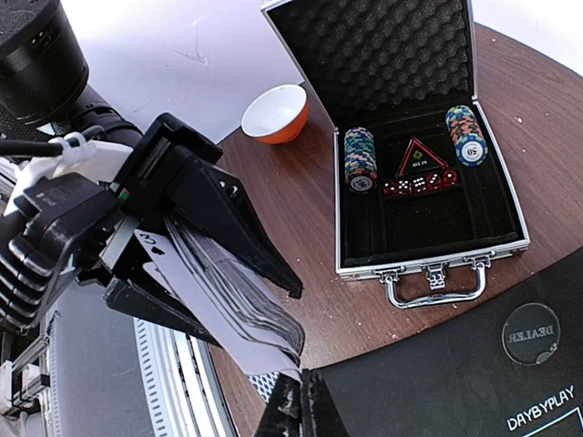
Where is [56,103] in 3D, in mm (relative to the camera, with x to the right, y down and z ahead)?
(-121, -57, 116)

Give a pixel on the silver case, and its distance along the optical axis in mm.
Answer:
(427, 256), 283 mm

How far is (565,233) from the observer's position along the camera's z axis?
24.7cm

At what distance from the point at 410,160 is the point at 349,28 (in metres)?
0.177

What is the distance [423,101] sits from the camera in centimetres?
36.4

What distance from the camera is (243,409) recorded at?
0.316 metres

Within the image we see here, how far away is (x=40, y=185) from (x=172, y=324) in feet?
0.310

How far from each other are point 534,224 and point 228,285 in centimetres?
32.8

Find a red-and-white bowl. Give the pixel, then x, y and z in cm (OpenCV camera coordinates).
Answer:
[276,114], at (-3.3, -17.4, 50.8)

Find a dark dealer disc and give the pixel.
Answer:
(531, 333)

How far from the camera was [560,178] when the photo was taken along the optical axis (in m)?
0.273

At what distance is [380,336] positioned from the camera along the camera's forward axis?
0.297 m

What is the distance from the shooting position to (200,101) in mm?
589

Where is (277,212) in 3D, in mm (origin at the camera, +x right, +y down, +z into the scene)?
(-26, -5, 438)

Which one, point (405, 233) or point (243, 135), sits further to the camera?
point (243, 135)

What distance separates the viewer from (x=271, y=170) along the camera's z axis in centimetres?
48.6

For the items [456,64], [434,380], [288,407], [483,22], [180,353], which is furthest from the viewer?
[483,22]

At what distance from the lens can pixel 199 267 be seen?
12.0 cm

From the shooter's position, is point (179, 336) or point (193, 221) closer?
point (193, 221)

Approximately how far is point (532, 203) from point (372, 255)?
20.1 cm
